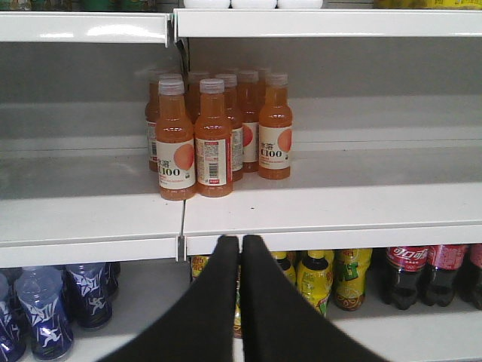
What would you say the width of the orange juice bottle @ (275,115) is?
=> 59 mm
Compute the real length of the orange juice bottle @ (275,115).
=> 197 mm
